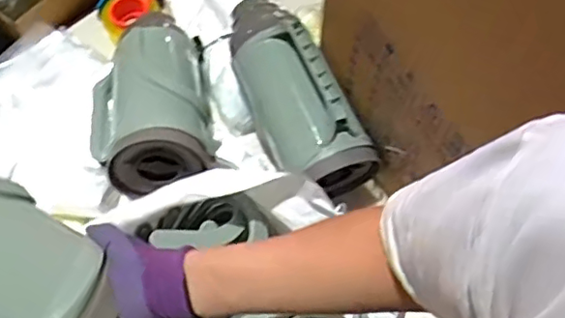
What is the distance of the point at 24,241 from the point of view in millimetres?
537

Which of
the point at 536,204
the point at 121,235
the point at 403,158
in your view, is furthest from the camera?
the point at 403,158

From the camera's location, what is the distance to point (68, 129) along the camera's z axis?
1.16 m

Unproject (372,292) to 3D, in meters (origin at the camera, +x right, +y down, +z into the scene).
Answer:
(0.074, 0.110, 0.493)

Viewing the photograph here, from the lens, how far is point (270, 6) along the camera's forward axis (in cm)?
112.1

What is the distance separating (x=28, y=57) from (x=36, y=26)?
8.4cm

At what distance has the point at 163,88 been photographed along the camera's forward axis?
38.83 inches

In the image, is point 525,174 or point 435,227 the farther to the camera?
point 435,227

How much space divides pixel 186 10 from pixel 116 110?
1.329 ft

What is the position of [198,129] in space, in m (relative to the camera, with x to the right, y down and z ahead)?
(-0.141, -0.050, 0.999)

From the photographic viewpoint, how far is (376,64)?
0.90 m

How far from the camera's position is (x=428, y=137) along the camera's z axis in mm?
856

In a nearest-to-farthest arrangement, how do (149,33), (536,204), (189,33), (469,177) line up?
(536,204), (469,177), (149,33), (189,33)

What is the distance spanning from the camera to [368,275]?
0.49m

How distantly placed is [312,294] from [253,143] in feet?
2.12

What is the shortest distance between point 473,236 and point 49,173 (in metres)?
0.93

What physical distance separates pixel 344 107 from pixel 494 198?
2.214 ft

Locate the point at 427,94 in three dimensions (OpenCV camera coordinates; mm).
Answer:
(191, -86, 797)

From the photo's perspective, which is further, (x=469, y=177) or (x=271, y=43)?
(x=271, y=43)

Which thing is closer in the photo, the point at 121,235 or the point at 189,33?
the point at 121,235

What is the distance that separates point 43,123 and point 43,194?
0.20m

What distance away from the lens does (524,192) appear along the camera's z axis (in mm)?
272

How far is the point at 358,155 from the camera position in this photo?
984mm
